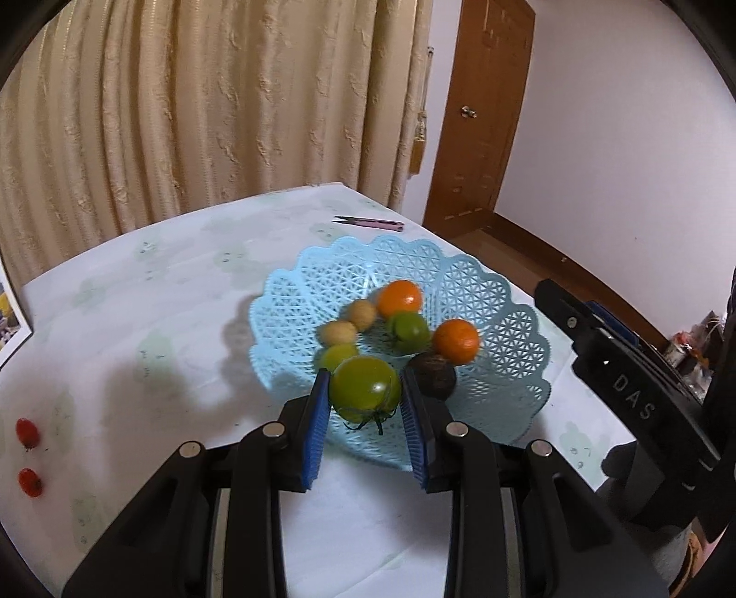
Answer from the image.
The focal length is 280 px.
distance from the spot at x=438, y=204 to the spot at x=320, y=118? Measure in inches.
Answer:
42.4
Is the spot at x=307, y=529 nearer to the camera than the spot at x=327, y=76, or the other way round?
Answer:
spot at x=307, y=529
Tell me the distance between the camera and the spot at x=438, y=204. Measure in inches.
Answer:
65.3
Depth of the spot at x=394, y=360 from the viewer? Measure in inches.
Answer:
8.7
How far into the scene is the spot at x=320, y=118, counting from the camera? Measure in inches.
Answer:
30.3
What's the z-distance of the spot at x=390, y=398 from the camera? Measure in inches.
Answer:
4.2
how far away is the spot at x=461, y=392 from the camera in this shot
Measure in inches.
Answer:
7.9
